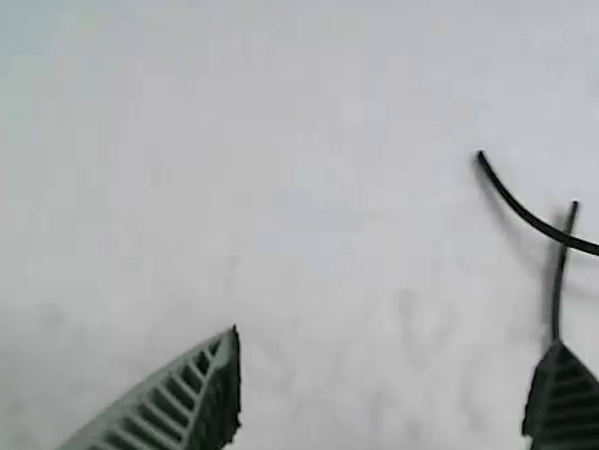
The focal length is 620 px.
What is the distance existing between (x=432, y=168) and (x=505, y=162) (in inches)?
1.31

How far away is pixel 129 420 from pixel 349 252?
0.168 meters

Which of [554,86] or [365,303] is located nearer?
[365,303]

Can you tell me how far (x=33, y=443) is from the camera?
0.682 ft

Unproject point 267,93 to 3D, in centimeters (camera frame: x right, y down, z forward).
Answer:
(-1.5, -6.3, 30.0)

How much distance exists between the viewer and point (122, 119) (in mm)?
286

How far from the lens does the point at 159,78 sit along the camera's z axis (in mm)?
302

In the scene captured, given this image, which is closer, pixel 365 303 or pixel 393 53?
pixel 365 303

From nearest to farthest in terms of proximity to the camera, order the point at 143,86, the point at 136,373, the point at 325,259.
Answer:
the point at 136,373
the point at 325,259
the point at 143,86

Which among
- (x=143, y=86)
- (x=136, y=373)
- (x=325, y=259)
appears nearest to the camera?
(x=136, y=373)

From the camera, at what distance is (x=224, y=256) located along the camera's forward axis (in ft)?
0.824

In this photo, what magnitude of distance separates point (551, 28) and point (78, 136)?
24.5 cm

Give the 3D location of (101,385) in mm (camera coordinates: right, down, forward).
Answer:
(-70, 57, 219)

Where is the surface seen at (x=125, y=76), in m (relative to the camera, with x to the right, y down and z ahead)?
(-0.084, -0.072, 0.300)

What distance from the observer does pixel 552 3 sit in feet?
1.124

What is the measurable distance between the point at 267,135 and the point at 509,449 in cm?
16.2

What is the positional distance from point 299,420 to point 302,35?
0.195 meters

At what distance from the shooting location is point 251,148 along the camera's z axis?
0.282m

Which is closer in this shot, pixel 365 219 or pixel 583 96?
pixel 365 219

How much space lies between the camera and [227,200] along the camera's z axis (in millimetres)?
266

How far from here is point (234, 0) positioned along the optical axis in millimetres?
334

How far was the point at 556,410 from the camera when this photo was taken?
10.3cm

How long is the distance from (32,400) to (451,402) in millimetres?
148
